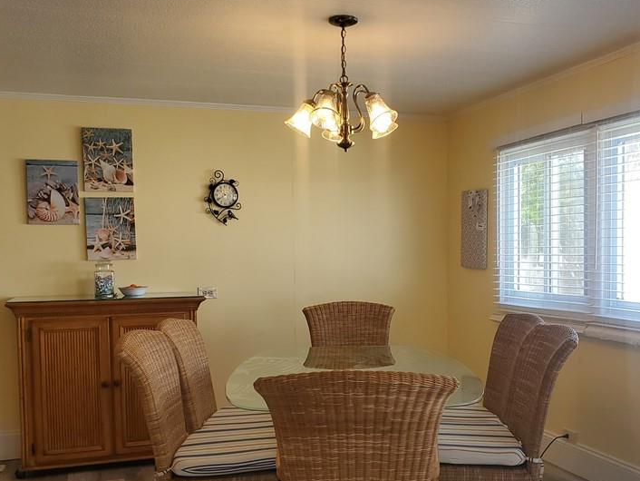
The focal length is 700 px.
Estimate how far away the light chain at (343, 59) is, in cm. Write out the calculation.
Edges: (342, 28), (344, 84)
True size ≈ 23.2 cm
Size in the image = √((344 − 342)² + (84 − 28)²) = 56 px
Depth = focal length × true size / size in the image = 700 × 23.2 / 56 = 290.0 cm
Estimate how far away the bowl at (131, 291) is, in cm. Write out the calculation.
Edges: (119, 291), (147, 291)
True size ≈ 16.8 cm
Size in the image = 147 − 119 = 28 px
Depth = focal length × true size / size in the image = 700 × 16.8 / 28 = 420.0 cm
